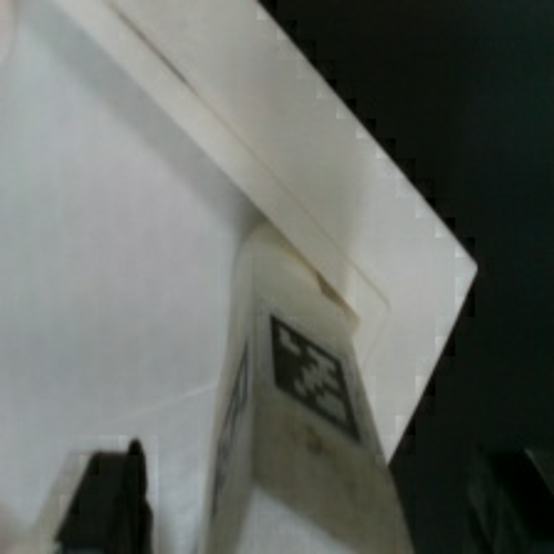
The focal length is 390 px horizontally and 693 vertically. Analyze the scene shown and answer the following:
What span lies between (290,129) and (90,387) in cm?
9.9

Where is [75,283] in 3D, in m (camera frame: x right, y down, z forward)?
(-0.075, 0.002, 0.143)

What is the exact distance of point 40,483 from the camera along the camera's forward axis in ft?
0.519

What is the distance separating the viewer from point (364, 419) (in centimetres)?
8.9

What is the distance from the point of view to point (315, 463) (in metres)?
0.070

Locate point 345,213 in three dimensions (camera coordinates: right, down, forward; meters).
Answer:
(0.019, -0.010, 0.117)

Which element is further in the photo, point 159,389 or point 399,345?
point 159,389

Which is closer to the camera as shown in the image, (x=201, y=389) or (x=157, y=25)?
(x=157, y=25)

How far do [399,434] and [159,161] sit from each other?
0.098m

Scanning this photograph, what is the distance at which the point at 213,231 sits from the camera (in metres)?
0.143

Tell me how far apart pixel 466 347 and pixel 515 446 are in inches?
1.53

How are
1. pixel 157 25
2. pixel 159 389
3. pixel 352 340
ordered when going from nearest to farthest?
pixel 157 25
pixel 352 340
pixel 159 389

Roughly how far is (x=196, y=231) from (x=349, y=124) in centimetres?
6.1

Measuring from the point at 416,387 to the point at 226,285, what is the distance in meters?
0.070

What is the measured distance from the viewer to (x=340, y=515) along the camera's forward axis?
0.065 m

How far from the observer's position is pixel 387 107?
0.139m

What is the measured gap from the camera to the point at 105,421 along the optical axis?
155 millimetres

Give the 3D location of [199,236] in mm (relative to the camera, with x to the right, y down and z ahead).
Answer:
(-30, -8, 143)

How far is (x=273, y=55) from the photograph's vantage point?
106mm

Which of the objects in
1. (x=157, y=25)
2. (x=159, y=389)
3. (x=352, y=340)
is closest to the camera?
(x=157, y=25)

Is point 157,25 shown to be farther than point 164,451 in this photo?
No

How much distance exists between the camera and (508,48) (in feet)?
0.454
